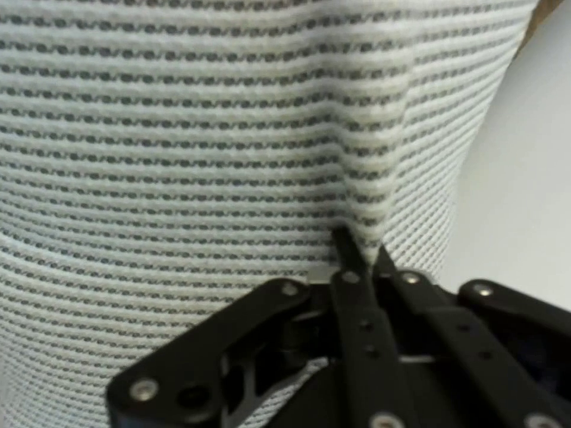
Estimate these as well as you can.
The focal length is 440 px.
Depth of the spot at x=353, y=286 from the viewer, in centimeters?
12.4

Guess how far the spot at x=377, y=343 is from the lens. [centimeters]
9.2

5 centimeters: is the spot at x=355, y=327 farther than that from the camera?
yes

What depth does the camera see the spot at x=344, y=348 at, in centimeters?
9.1

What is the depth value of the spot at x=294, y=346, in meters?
0.122

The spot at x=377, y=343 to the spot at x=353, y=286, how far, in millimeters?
32

